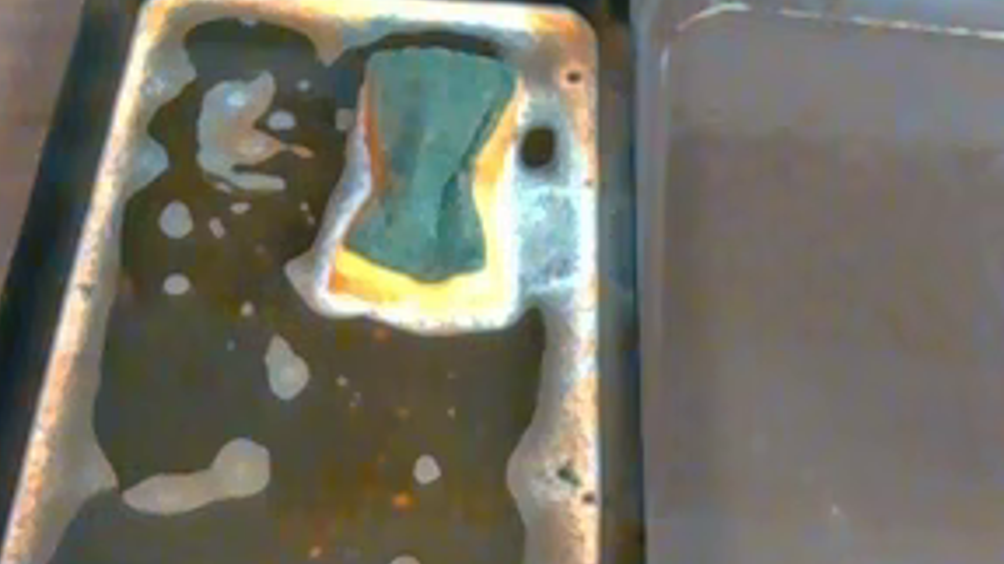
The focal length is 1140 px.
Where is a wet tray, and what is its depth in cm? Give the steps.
Location: (295, 478)
Opposite edges: (11, 274), (632, 324)
Span in the image = √((632 - 11)² + (324 - 274)²) = 623 px
Actual span ≈ 19.6 cm
Distance = focal length × actual span / span in the image = 1140 × 19.6 / 623 = 35.9 cm
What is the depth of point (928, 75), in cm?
43.4
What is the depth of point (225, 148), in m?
0.40
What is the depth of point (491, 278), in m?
0.37
